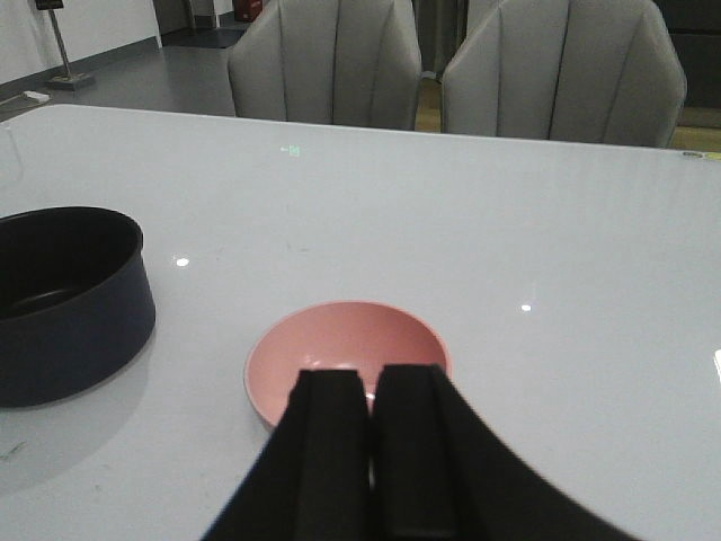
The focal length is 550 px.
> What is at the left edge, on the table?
a dark, round, open container
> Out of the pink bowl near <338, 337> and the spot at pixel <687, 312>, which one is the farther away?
spot at pixel <687, 312>
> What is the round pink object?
It is a shallow bowl or plate.
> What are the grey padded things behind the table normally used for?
sitting on
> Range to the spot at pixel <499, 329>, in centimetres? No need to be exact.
48
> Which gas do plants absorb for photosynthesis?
carbon dioxide
